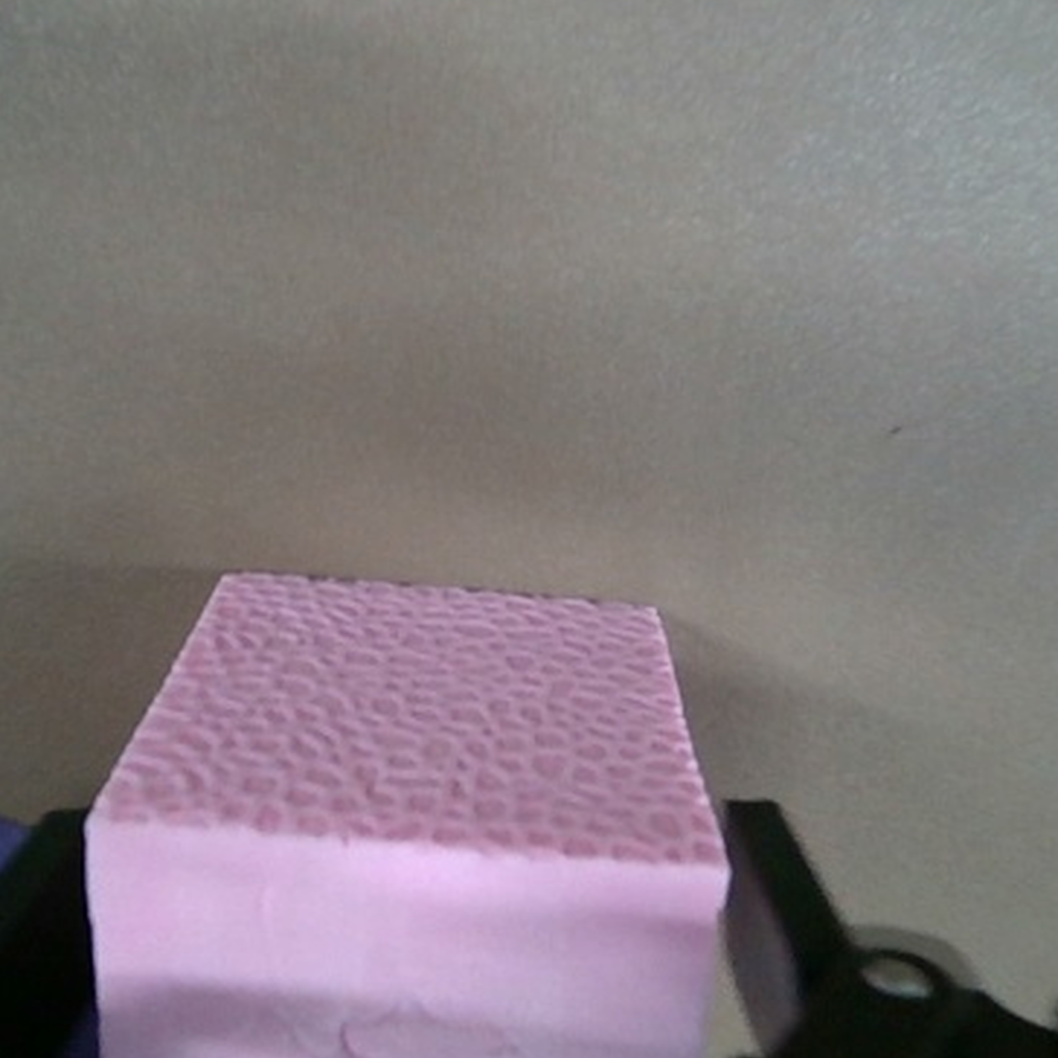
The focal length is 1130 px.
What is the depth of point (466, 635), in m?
0.146
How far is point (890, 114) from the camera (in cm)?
14.2
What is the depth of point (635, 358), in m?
0.150
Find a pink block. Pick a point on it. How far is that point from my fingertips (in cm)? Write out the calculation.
Where the fingertips would meet: at (415, 832), depth ~ 16.4 cm
Pink block: at (408, 867), depth ~ 10.7 cm
Forward = object depth - fingertip depth = 10.7 - 16.4 = -5.7 cm
Right of the fingertips ~ 0.3 cm
Down from the fingertips ~ -1.7 cm
Total distance = sqrt(forward**2 + right**2 + down**2) = sqrt((-5.7)**2 + 0.3**2 + (-1.7)**2) = 6.0 cm
